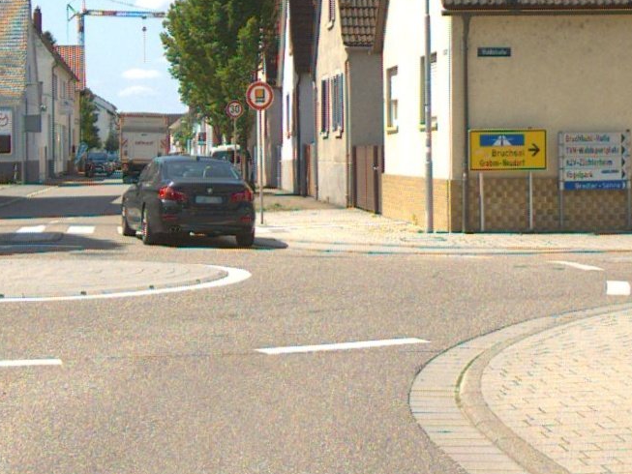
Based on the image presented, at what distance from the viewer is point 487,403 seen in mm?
9406

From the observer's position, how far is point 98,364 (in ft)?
36.4

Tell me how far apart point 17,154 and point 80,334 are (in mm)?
66276

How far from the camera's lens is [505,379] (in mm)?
10332

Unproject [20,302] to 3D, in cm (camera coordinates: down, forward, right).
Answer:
(60, 1515, -286)

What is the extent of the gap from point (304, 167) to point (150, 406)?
44.9m

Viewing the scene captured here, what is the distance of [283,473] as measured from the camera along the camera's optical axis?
7.39 metres

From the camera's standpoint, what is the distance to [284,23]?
195 feet

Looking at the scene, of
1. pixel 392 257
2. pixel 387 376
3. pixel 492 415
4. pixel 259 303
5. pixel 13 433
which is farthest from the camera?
pixel 392 257

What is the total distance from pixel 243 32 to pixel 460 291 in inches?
1470

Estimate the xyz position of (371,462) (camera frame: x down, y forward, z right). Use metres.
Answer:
(1.06, 7.75, 0.27)

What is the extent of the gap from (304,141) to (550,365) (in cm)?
4350

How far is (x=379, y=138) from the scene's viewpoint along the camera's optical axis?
136 feet

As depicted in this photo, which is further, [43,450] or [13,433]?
[13,433]

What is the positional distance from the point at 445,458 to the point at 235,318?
6.16 metres

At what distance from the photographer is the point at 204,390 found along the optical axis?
10090mm

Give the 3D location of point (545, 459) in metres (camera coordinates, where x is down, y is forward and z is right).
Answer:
(1.04, 7.78, 1.13)

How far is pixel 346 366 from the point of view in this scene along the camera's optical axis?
11.2 meters

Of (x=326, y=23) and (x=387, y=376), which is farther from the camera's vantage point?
(x=326, y=23)

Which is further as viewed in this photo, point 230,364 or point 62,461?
point 230,364

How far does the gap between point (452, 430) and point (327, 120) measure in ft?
123

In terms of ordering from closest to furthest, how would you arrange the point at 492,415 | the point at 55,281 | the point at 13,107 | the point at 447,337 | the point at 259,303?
the point at 492,415 → the point at 447,337 → the point at 259,303 → the point at 55,281 → the point at 13,107

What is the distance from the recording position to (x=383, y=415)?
9147 mm
